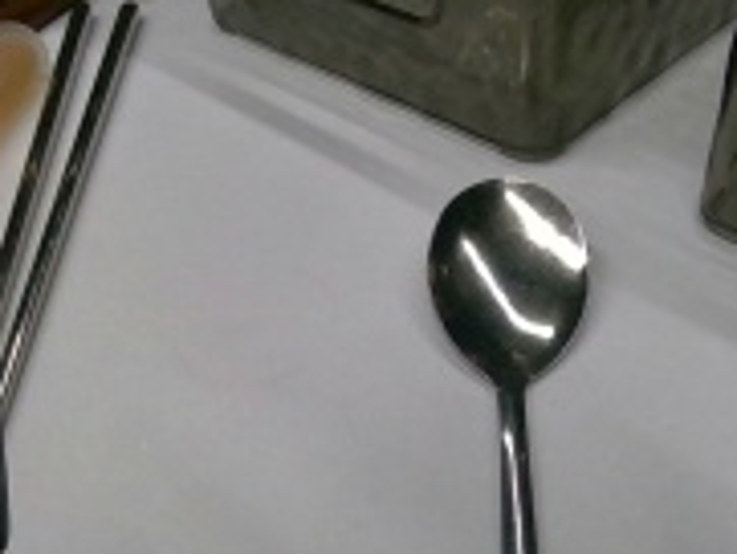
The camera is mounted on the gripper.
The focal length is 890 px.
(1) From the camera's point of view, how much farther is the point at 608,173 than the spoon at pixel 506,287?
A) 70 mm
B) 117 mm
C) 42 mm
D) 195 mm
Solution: C)
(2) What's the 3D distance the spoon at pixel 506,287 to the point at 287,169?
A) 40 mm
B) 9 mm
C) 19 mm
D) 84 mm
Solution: D)
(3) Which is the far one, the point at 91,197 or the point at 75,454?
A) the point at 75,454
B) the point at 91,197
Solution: B)
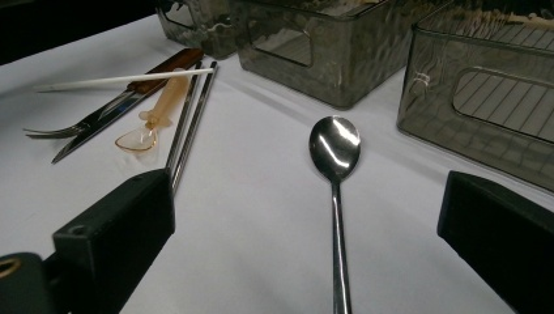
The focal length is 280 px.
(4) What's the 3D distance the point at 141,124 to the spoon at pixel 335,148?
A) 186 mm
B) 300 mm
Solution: A)
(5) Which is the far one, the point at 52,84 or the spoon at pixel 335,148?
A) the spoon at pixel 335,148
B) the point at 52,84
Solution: B)
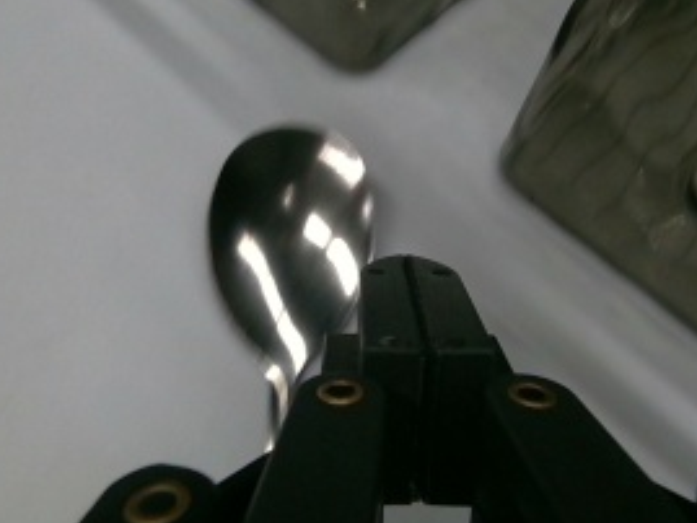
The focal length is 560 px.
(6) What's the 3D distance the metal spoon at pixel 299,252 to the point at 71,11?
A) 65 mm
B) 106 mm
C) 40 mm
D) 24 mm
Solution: B)
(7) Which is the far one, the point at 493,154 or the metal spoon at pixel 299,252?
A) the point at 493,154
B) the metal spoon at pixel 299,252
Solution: A)
